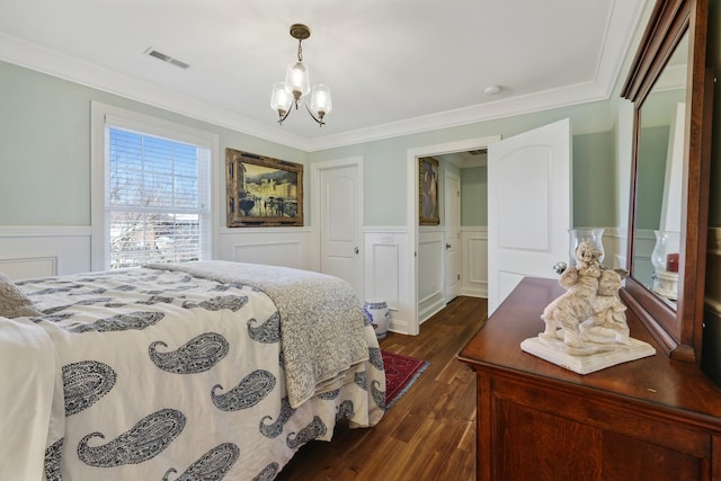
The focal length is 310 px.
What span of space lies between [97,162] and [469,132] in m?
3.17

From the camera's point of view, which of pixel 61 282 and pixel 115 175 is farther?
pixel 115 175

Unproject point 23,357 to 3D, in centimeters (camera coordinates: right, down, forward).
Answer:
(-83, 29, 77)

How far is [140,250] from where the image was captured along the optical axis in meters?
2.64

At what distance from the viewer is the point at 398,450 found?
169 centimetres

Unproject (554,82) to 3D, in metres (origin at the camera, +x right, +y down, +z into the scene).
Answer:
(1.56, -1.26, 2.52)

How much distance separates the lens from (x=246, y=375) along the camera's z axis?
125 centimetres

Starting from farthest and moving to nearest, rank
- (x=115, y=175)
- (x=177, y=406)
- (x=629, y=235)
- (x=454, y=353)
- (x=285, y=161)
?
(x=285, y=161) → (x=454, y=353) → (x=115, y=175) → (x=629, y=235) → (x=177, y=406)

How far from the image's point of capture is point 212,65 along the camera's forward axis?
226 centimetres

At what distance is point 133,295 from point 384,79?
86.5 inches

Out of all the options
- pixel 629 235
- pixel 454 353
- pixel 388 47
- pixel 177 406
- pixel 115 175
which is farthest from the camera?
pixel 454 353

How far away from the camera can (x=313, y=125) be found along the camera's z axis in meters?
3.54

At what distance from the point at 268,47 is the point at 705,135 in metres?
2.14

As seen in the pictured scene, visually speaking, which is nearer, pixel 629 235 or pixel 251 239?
pixel 629 235

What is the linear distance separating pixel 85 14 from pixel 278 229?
94.0 inches

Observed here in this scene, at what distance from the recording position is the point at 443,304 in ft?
15.2

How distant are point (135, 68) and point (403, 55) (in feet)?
6.40

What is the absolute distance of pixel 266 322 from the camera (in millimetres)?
1346

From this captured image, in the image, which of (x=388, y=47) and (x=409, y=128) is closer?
(x=388, y=47)

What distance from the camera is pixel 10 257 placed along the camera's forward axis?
1992 mm

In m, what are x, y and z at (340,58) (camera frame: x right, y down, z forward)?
(-0.13, -1.25, 2.15)

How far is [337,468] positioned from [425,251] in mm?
2933

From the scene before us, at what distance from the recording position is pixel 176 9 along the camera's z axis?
169 centimetres
